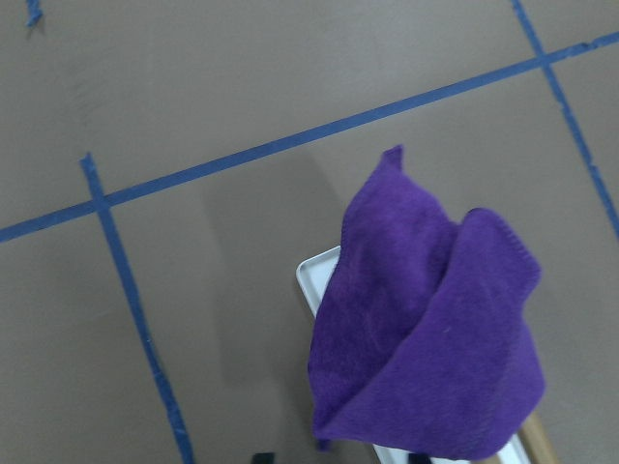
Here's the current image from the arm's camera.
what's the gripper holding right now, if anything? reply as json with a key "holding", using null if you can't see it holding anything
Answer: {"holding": null}
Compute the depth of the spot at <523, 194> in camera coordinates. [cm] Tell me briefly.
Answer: Roughly 39.2 cm.
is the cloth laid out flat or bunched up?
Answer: bunched up
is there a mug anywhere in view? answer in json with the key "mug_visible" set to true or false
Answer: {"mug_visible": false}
